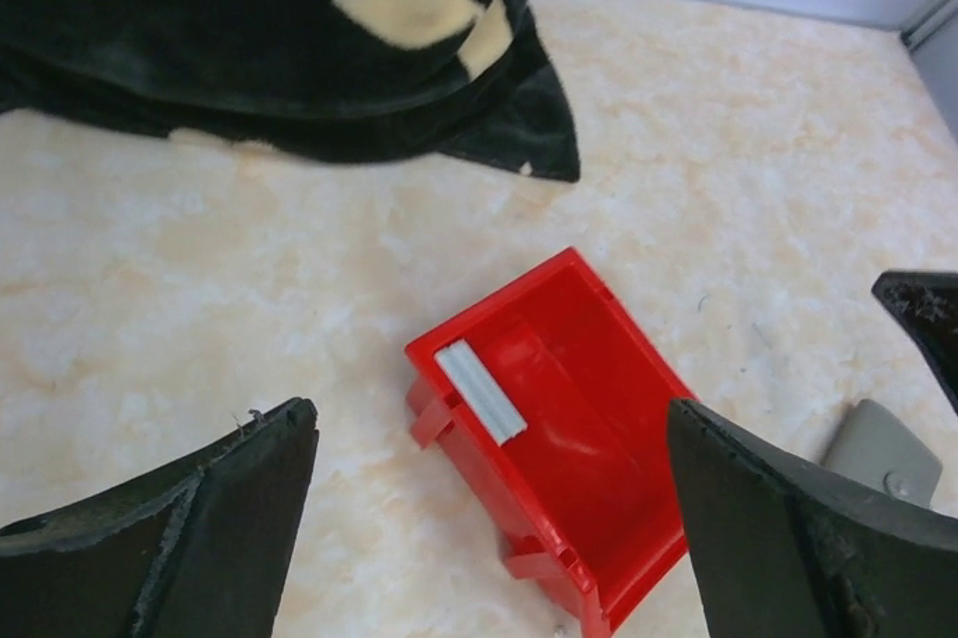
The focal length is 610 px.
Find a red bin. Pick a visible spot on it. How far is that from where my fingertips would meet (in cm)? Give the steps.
Where the fingertips would meet: pixel (489, 414), depth ≈ 14.9 cm
Red bin: pixel (560, 462), depth ≈ 37.2 cm
Ahead = object depth - fingertip depth = 37.2 - 14.9 = 22.3 cm
Right of the fingertips ≈ 4.3 cm
Down from the fingertips ≈ 5.8 cm
Distance = sqrt(ahead^2 + right^2 + down^2) = sqrt(22.3^2 + 4.3^2 + 5.8^2) = 23.4 cm
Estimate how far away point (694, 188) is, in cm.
50.8
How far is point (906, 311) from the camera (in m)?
0.22
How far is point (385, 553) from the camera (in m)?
0.32
